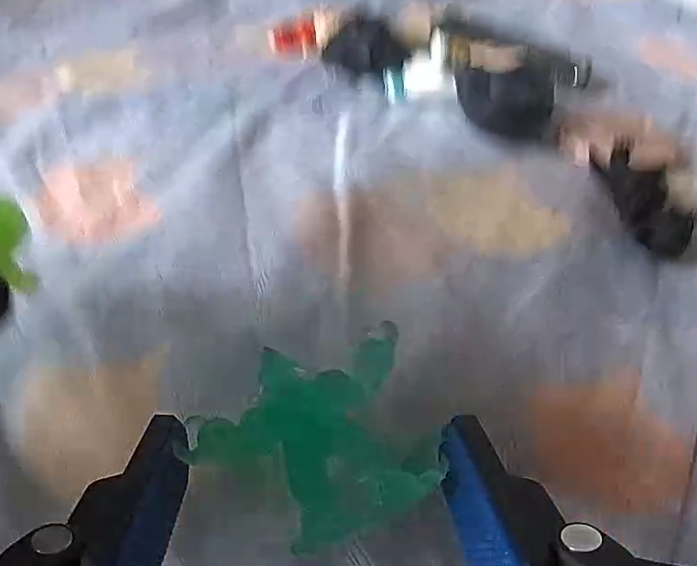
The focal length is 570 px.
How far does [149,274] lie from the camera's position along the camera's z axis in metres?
0.17

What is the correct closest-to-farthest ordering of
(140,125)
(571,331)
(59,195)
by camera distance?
(571,331) < (59,195) < (140,125)

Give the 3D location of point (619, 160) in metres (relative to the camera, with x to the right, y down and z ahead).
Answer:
(0.103, -0.046, 0.192)

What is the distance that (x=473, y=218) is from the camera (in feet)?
0.64

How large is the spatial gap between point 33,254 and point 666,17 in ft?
1.30

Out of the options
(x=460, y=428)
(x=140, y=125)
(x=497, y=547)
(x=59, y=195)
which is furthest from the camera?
(x=140, y=125)

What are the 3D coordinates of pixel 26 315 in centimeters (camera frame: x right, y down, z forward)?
(-10.2, 1.0, 15.9)

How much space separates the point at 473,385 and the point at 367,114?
12.6 cm

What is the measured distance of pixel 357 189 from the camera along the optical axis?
0.655 ft

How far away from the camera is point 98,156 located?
0.674 feet

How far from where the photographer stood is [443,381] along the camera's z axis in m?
0.15

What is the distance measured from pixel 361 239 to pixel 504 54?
0.09 metres

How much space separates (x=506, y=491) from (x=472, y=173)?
0.14 m

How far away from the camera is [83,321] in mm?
159

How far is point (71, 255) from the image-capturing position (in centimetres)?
17.5

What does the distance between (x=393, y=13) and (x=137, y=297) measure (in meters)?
0.22

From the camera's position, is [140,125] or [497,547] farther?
[140,125]

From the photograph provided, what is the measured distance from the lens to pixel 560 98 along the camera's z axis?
24.6cm

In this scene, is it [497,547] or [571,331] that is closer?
[497,547]

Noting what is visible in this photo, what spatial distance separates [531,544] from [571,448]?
0.251 feet

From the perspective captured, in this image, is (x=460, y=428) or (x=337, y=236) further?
(x=337, y=236)

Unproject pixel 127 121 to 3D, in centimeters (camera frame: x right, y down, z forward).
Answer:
(-9.3, -6.9, 21.9)

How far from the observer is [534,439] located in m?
0.14
